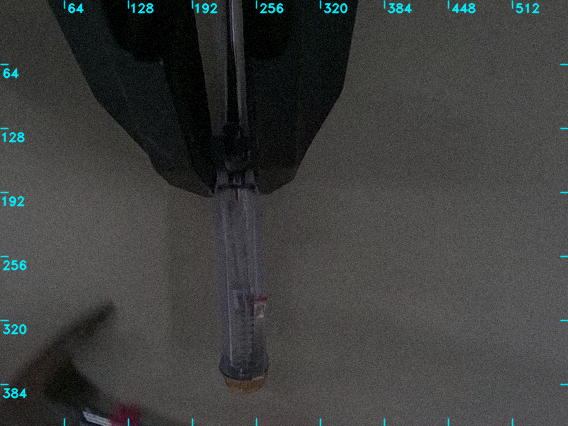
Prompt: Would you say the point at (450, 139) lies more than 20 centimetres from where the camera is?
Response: No.

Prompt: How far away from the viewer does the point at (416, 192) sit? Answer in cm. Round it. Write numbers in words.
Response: Ten centimetres.

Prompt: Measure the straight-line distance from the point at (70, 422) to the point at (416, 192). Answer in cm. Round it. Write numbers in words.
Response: Eleven centimetres.

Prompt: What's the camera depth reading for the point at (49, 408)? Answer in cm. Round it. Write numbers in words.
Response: Eleven centimetres.

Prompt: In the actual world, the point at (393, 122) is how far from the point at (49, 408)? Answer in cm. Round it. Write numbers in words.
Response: Twelve centimetres.

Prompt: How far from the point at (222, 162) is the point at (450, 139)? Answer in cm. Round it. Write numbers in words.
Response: Five centimetres.

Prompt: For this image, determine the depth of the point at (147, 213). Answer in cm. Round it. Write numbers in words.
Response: Ten centimetres.

